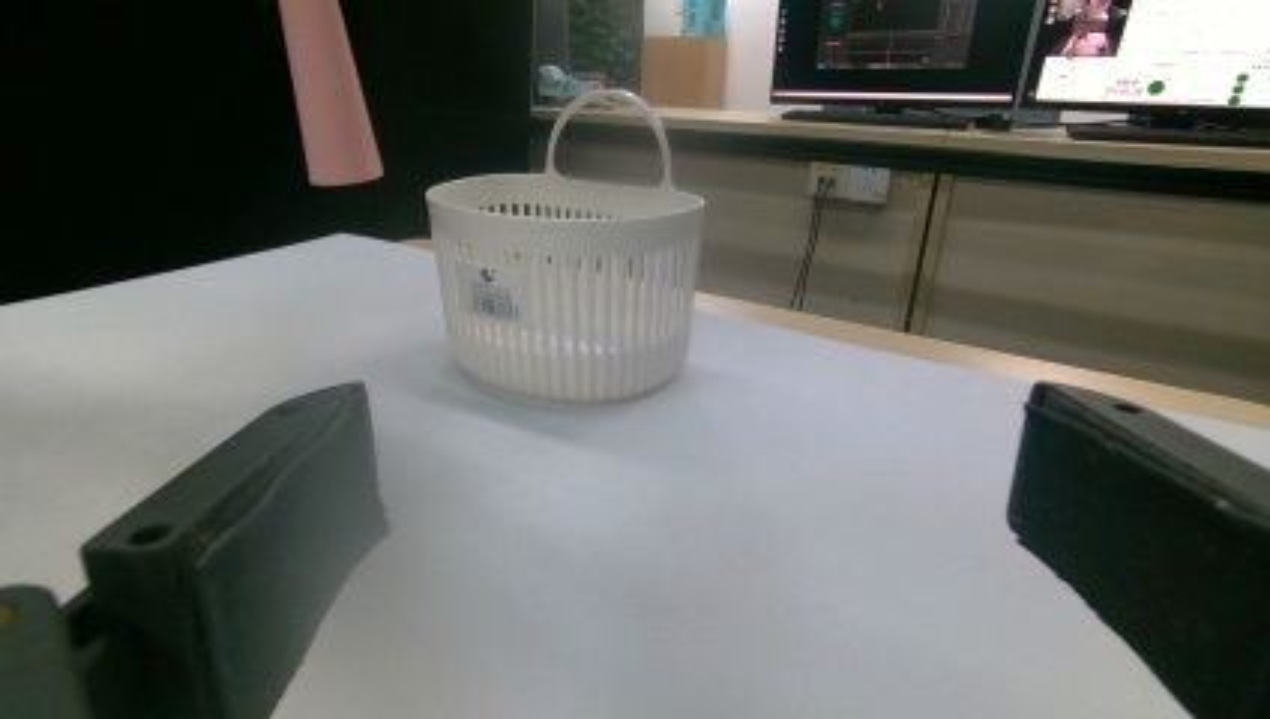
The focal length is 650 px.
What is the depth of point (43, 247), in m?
0.86
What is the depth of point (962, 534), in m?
0.26
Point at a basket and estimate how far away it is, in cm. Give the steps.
Pixel: (570, 295)
Endpoints: (439, 269), (703, 230)
Size in pixels = √((703 - 439)² + (269 - 230)²) = 267 px
Physical size ≈ 14.3 cm
Distance = focal length · physical size / size in pixels = 650 · 14.3 / 267 = 34.8 cm
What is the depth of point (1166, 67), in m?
1.34
